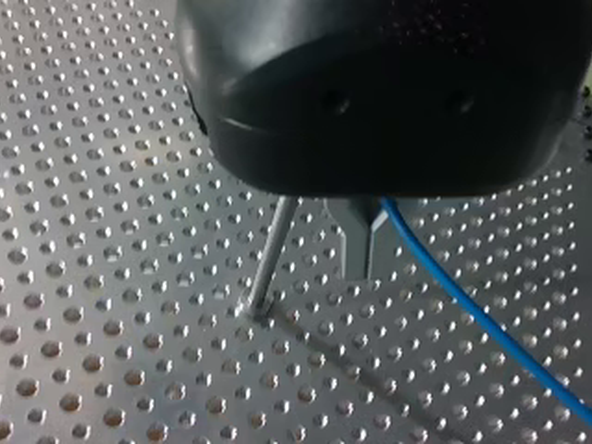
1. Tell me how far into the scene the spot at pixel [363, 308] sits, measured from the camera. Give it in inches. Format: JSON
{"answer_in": 12.5}
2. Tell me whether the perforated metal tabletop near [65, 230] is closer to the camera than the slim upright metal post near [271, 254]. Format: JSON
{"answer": false}
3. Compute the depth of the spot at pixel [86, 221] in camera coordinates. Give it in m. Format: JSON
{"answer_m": 0.313}
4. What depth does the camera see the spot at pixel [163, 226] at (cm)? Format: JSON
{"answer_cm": 32.2}
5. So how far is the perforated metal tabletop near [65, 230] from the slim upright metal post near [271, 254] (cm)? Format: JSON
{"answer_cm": 12.0}
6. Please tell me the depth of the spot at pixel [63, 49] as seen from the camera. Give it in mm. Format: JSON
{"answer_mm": 395}
